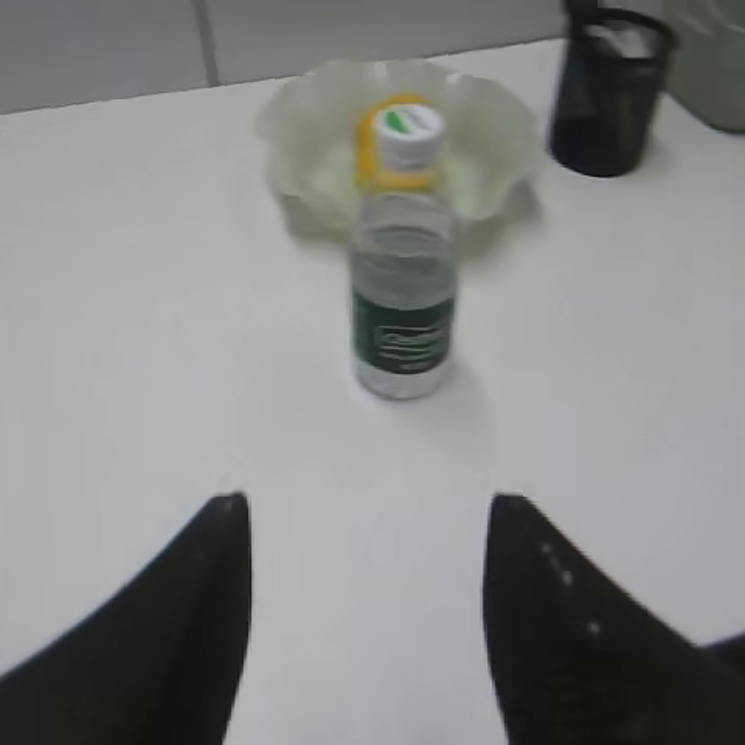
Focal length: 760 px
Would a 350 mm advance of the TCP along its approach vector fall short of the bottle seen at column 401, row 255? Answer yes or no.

no

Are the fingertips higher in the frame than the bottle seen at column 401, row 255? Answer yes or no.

No.

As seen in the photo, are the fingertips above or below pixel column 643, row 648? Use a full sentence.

In the photo, the fingertips are above pixel column 643, row 648.

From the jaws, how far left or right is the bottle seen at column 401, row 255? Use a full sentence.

To line the gripper up with the bottle seen at column 401, row 255, it needs to move 21 mm right.

